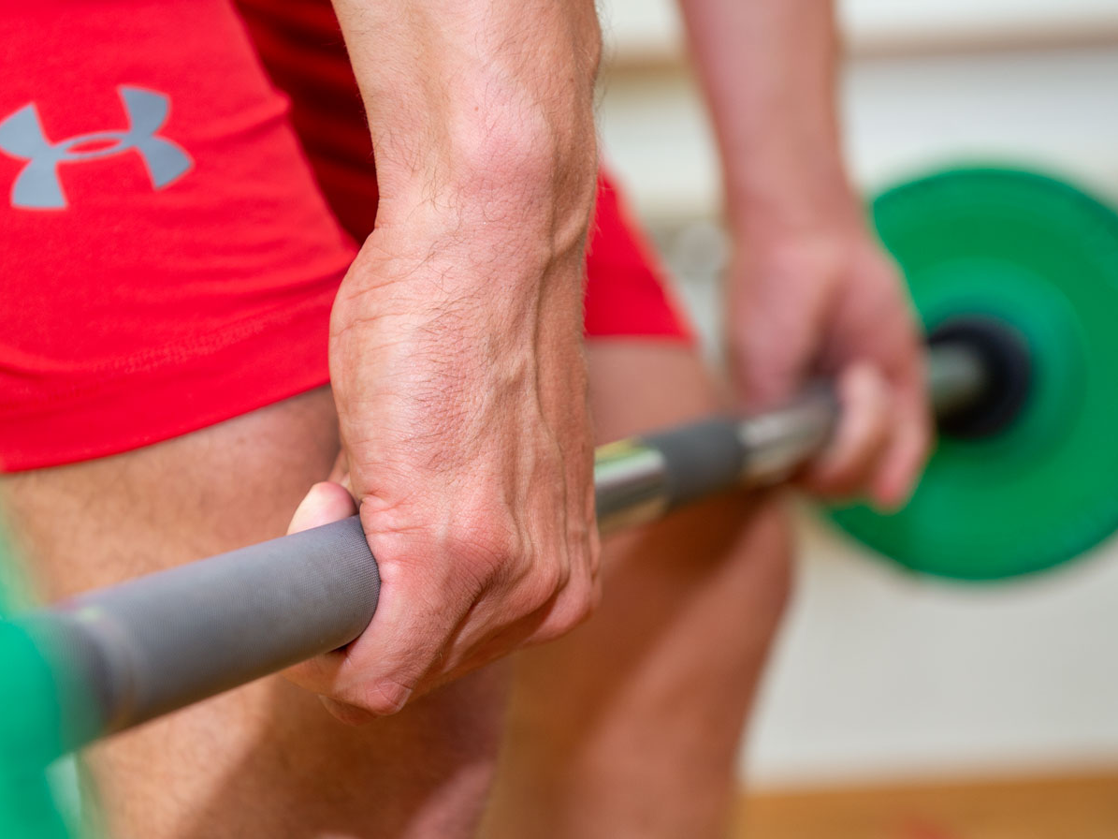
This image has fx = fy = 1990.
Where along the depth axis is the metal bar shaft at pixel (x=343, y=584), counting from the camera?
~0.72 meters
